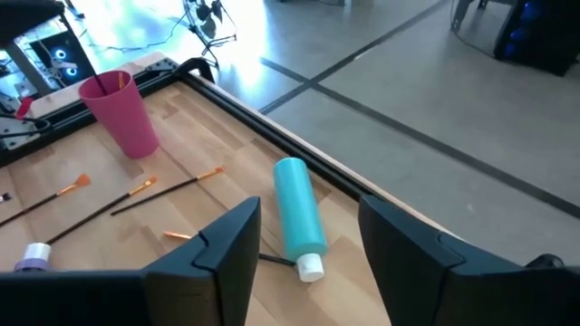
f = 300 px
> in the picture, is the teal bottle down or up relative to the pink cup?
Options: up | down
down
> Which side should the pink cup be moved toward, right or left in this photo, to come in line with the gripper?
Options: left | right
right
> Keeping the teal bottle where it is, which way must the pink cup be moved to reach it, right or left?
Options: right | left
right
